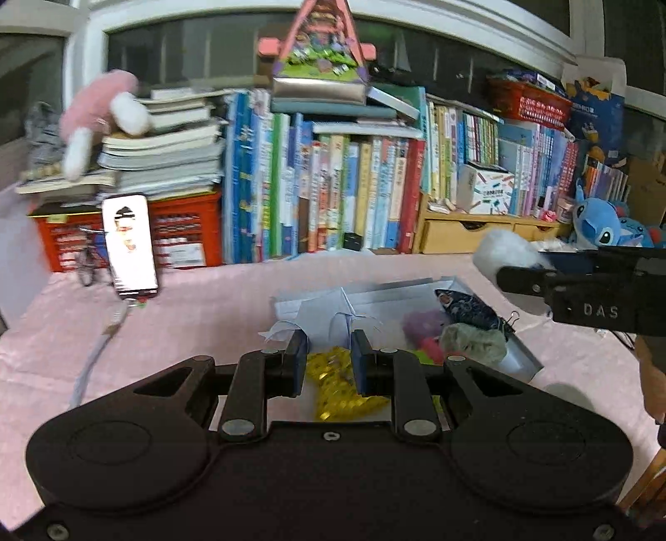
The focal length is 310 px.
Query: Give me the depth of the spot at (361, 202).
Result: 59.2 centimeters or so.
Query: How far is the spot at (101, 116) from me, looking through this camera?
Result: Its depth is about 34.4 centimeters.
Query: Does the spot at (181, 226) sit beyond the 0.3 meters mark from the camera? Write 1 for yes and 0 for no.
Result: 1
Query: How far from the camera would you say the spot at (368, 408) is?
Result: About 27.2 centimeters.
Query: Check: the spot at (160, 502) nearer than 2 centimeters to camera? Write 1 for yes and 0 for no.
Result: 0
